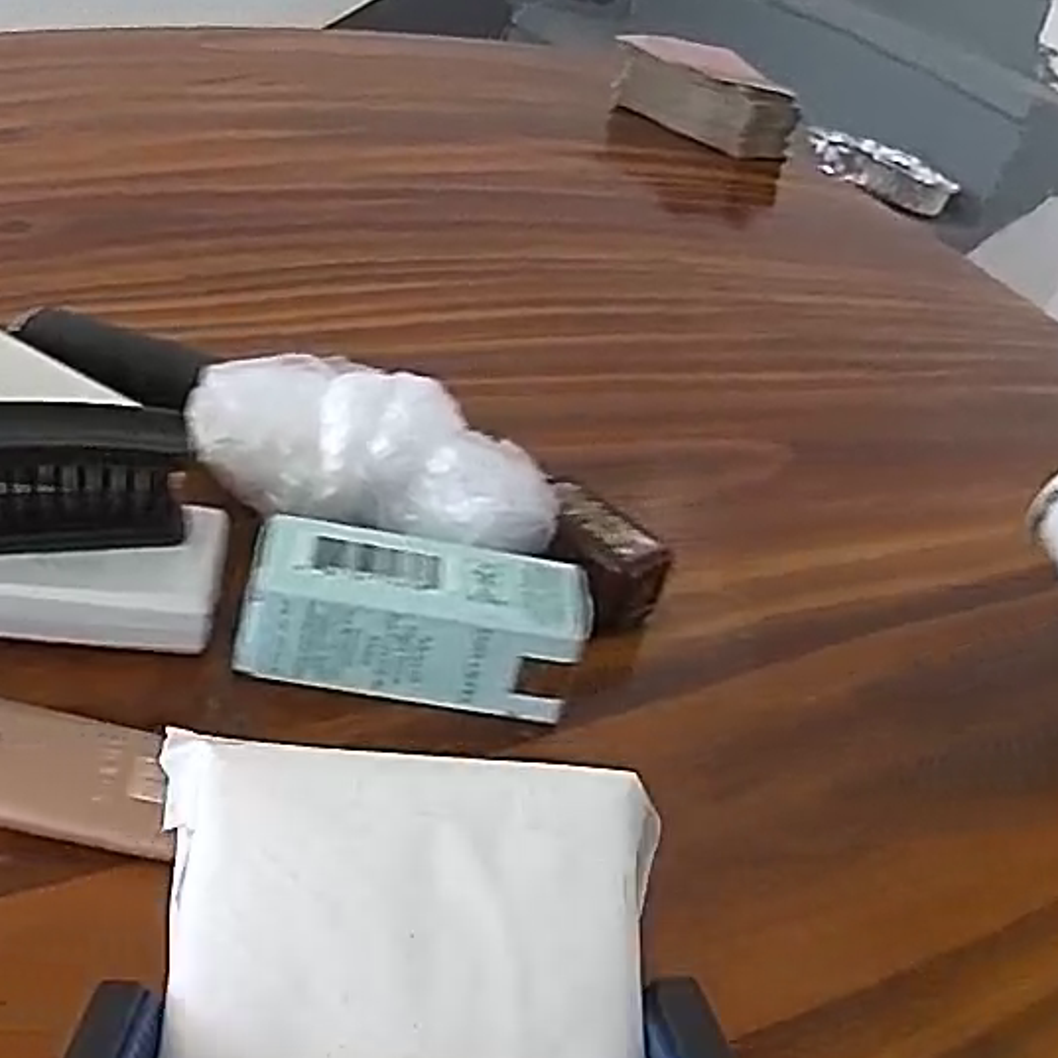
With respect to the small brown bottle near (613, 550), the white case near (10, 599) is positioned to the left in the frame.
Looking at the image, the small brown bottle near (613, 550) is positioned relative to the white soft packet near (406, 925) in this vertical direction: up.
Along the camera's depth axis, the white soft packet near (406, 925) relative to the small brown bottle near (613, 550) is closer.
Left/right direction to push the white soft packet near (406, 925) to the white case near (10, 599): left.
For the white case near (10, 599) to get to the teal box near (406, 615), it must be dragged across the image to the right.
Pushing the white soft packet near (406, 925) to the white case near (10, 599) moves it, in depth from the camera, farther
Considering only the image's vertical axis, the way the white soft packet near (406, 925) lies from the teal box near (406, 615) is down.
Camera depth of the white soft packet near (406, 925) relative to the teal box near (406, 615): closer.
